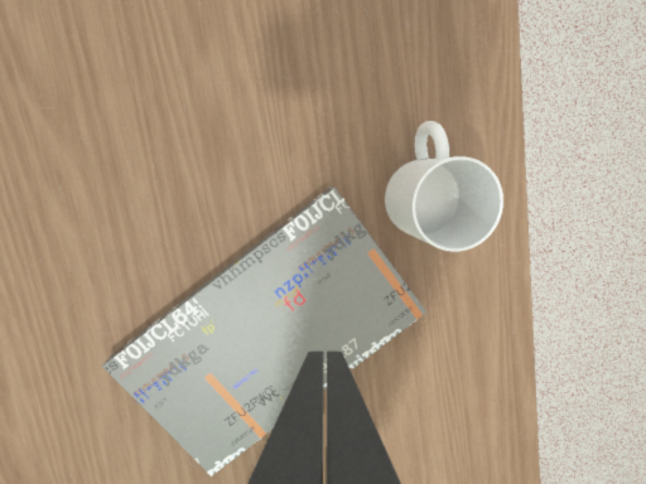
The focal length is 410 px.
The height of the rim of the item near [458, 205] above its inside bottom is 71 mm.
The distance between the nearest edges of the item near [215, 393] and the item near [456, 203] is 26 mm.
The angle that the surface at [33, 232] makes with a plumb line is 90 deg.
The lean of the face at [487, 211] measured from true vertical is 0 deg.
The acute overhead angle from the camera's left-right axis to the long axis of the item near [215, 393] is 37 deg.
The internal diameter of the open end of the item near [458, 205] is 67 mm.
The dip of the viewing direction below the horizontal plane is 78 deg.
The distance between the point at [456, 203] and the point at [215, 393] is 278 mm.
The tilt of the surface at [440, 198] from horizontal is 0 deg.
